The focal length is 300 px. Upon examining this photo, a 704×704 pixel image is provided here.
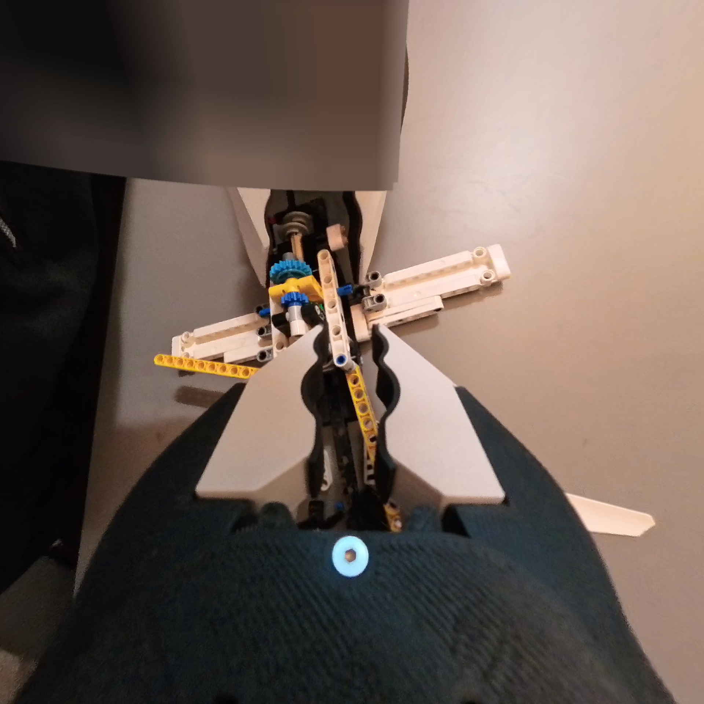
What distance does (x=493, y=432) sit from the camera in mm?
78

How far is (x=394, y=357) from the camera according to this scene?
107 mm

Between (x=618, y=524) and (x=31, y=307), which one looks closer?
(x=618, y=524)

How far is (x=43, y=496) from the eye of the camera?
0.202 meters

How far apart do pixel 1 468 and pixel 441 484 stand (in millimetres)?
247

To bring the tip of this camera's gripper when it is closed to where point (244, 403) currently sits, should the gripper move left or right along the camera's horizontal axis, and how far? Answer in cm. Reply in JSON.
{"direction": "left", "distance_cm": 3.2}

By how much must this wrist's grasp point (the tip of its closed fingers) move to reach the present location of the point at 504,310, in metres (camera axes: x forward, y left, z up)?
(0.027, -0.093, 0.011)

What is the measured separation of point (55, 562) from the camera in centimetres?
28.8

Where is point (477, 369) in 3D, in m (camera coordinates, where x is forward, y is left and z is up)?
(0.179, -0.076, -0.010)

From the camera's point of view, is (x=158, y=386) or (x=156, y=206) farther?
(x=156, y=206)

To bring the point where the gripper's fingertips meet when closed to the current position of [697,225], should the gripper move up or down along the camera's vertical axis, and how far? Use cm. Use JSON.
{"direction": "up", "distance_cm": 5.5}

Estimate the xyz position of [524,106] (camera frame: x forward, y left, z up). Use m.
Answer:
(0.193, -0.113, 0.160)

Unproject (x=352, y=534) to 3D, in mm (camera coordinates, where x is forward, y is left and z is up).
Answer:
(53, 0, -33)

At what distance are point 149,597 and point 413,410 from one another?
0.215 ft

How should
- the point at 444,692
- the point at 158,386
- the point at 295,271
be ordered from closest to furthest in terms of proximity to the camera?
the point at 444,692 < the point at 295,271 < the point at 158,386

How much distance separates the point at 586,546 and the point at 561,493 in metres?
0.010

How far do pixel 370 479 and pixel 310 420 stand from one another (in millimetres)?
111

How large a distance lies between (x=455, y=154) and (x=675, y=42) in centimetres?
13.6

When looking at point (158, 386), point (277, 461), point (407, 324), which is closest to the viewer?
point (277, 461)

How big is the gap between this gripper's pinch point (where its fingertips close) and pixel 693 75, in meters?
0.249

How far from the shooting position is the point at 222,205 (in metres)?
0.236

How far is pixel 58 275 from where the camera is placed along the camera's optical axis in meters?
0.194

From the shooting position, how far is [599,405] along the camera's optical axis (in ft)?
0.532

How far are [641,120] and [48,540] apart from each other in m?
0.486

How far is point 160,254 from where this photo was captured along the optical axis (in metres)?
0.244

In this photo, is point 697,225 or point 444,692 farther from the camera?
point 697,225

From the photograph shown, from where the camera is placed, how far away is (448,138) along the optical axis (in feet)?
0.662
